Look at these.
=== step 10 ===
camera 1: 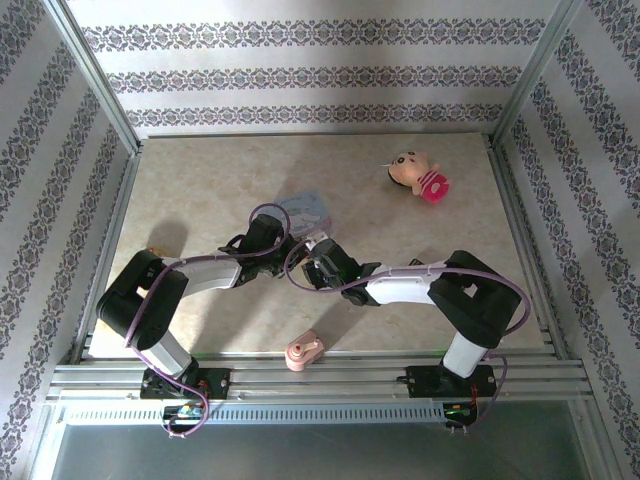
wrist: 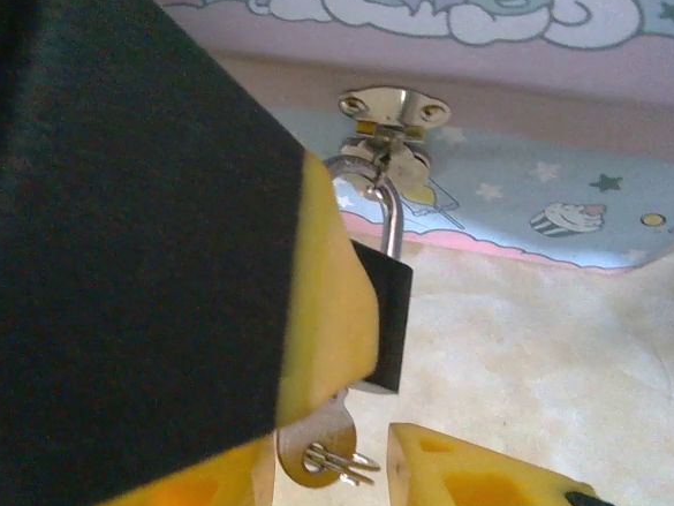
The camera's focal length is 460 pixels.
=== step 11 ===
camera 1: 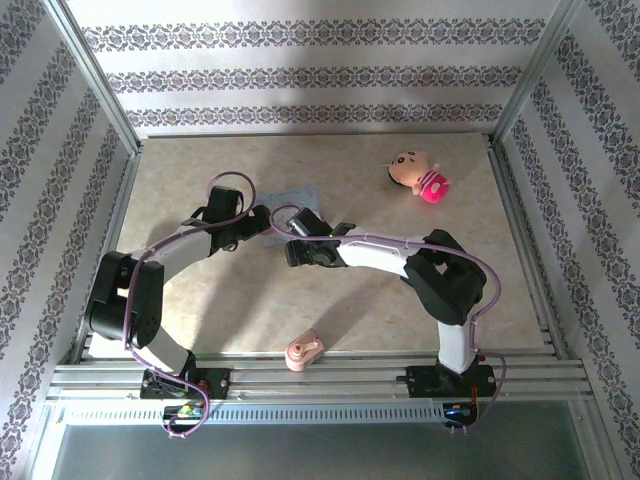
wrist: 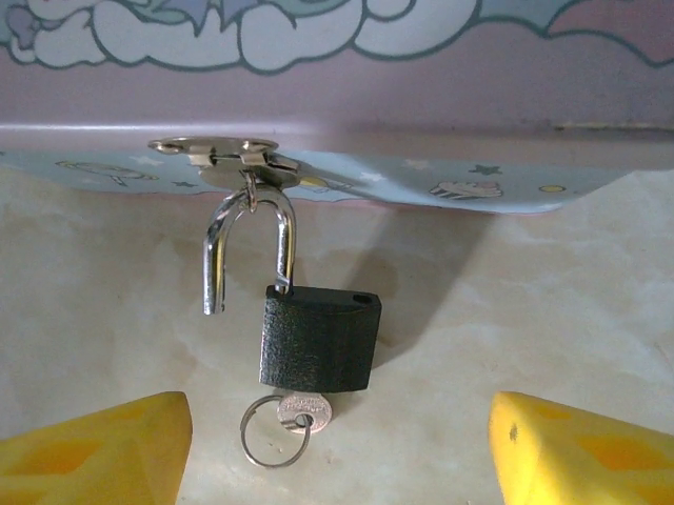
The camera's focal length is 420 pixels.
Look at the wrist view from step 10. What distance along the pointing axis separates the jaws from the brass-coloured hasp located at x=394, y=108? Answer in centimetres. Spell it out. Four centimetres
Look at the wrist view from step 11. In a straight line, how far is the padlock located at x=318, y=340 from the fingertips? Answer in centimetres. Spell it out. Two centimetres
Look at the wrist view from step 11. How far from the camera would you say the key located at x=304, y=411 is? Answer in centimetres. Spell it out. Thirteen centimetres
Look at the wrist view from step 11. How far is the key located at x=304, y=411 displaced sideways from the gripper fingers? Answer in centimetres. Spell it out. One centimetre left
